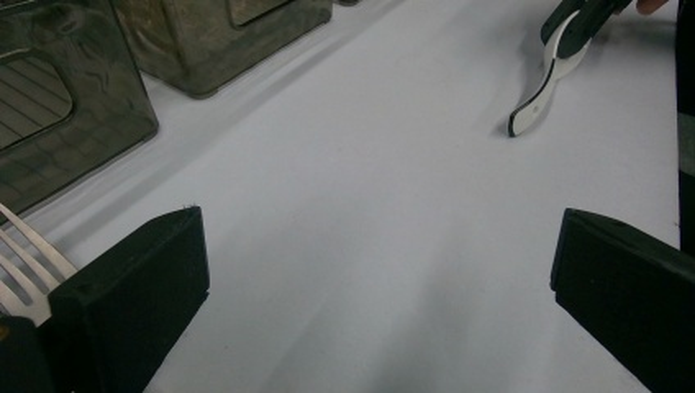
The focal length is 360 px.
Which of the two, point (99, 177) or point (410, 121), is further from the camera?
The farther one is point (410, 121).
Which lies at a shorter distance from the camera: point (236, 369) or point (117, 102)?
That's point (236, 369).
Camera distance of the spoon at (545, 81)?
Depth: 23.6 cm.
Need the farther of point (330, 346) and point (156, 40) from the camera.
It's point (156, 40).
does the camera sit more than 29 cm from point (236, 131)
No.
